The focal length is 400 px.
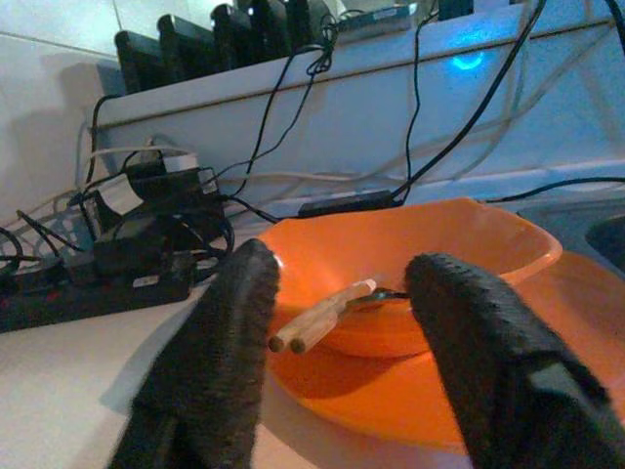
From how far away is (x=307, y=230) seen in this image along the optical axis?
32.5 centimetres

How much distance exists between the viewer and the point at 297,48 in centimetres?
56.1

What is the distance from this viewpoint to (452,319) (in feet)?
0.26

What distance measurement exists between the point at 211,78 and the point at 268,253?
1.778ft

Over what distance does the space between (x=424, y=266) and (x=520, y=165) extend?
0.49m

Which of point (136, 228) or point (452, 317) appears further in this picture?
point (136, 228)

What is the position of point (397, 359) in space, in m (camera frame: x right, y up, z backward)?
(0.046, -0.068, -0.219)

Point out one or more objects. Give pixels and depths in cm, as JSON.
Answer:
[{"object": "wooden chopsticks", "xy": [317, 318], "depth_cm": 17.2}]

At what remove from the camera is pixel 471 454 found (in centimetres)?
7.4

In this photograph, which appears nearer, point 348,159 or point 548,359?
point 548,359

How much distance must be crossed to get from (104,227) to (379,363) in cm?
46.7

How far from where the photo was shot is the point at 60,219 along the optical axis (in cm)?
59.0

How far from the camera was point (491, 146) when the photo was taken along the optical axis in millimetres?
511

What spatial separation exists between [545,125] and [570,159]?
0.183ft

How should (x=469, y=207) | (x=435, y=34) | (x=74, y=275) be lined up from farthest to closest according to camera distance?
(x=435, y=34), (x=74, y=275), (x=469, y=207)

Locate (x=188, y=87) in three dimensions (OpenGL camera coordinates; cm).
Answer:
(-18.8, 22.1, -58.7)

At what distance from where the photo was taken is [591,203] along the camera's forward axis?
0.44 m

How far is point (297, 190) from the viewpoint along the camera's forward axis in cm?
59.6
